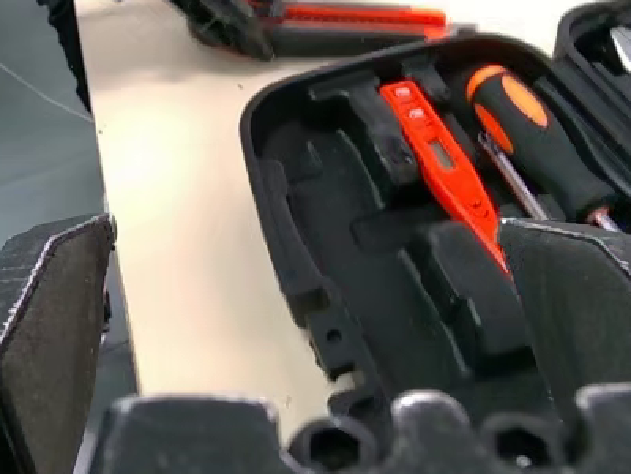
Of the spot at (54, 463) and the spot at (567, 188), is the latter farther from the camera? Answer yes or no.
Yes
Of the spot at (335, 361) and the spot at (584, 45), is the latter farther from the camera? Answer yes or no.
Yes
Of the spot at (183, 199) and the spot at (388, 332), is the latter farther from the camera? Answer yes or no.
No
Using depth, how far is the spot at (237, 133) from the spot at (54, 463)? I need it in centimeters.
23.1
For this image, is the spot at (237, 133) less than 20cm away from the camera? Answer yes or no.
No
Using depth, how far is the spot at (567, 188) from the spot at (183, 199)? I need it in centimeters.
15.1
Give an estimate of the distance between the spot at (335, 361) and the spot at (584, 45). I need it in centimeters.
20.0
